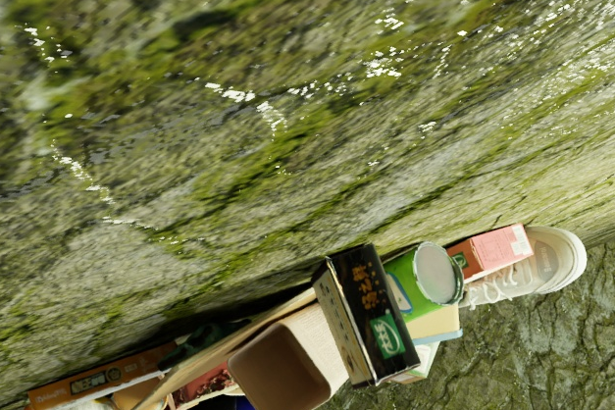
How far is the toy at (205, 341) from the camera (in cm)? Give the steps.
Opposite edges: (157, 368), (246, 318)
True span ≈ 10.1 cm
Apparent span = √((246 − 157)² + (368 − 318)²) = 102 px
Focal length ≈ 900 px
Distance = focal length × true span / apparent span = 900 × 10.1 / 102 = 89.1 cm
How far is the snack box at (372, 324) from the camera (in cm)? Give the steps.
Opposite edges: (337, 252), (389, 379)
True span ≈ 11.8 cm
Apparent span = √((389 − 337)² + (379 − 252)²) = 137 px
Distance = focal length × true span / apparent span = 900 × 11.8 / 137 = 77.5 cm
